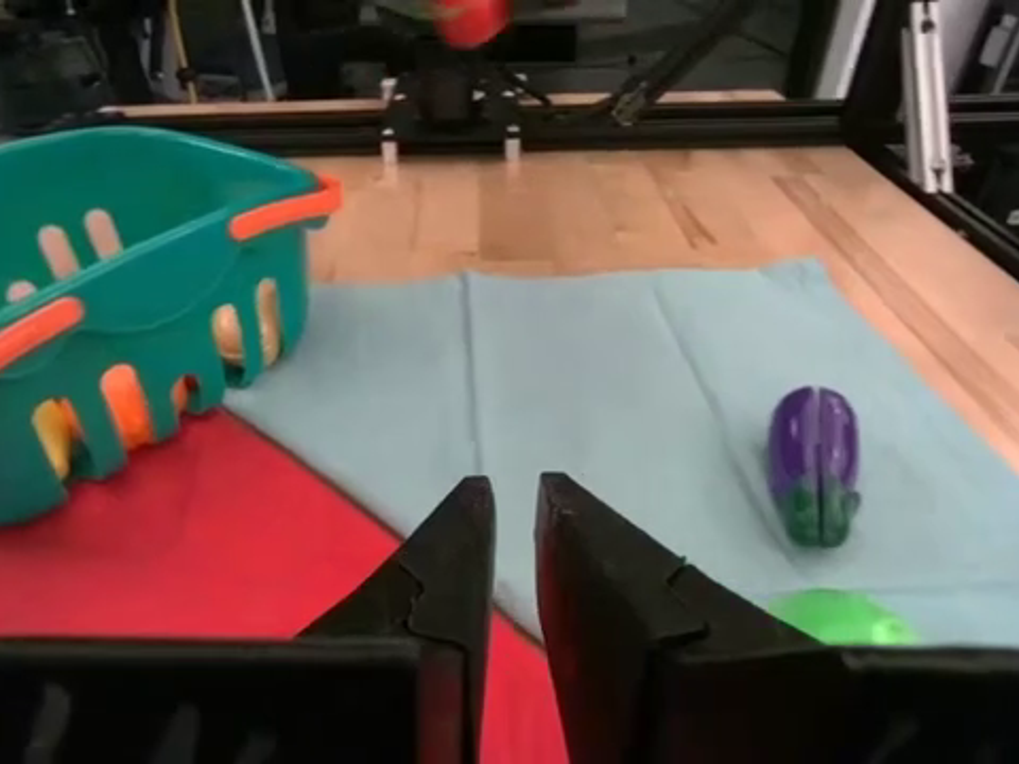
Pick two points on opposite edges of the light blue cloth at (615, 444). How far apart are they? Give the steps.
Physical size ≈ 31.7 cm
Endpoints: (269, 434), (999, 456)
Apparent size = √((999 − 269)² + (456 − 434)²) = 730 px
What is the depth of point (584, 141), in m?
0.602
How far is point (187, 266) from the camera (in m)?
0.264
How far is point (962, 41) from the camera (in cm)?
280.8
